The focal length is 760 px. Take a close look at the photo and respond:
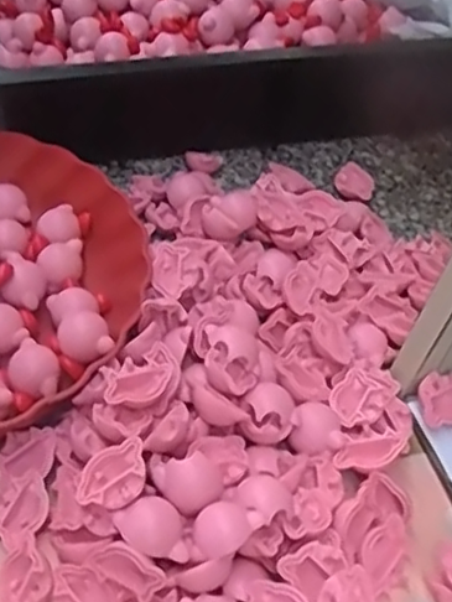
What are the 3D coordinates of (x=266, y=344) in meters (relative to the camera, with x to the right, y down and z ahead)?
(0.024, 0.026, 0.464)

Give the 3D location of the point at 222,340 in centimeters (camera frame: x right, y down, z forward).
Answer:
(-0.2, 2.0, 40.3)

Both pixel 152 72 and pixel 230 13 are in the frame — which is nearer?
pixel 152 72

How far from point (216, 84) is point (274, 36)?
0.108m

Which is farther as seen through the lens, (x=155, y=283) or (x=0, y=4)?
(x=0, y=4)

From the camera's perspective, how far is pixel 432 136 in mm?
643

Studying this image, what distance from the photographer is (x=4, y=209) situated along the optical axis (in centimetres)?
48.3

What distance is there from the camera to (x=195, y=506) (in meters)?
0.352

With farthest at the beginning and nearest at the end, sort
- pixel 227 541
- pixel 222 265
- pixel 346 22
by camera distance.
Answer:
1. pixel 346 22
2. pixel 222 265
3. pixel 227 541

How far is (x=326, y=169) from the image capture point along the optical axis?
1.998ft

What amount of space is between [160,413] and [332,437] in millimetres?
90

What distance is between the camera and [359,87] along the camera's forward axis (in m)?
0.592

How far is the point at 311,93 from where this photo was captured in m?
0.576

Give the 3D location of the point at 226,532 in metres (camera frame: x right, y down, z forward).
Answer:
(-0.001, 0.100, 0.337)

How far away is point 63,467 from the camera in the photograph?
0.382 metres

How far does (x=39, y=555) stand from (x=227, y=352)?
0.439ft

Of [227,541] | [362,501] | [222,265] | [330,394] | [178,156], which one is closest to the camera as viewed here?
[227,541]

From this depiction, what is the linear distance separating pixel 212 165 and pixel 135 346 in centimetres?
20.6

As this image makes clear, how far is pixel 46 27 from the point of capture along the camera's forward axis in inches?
23.03

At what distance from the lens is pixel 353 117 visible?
0.617 meters

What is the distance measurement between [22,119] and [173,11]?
0.486 ft

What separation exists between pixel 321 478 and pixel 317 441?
0.063ft

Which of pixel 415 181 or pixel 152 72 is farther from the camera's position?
pixel 415 181
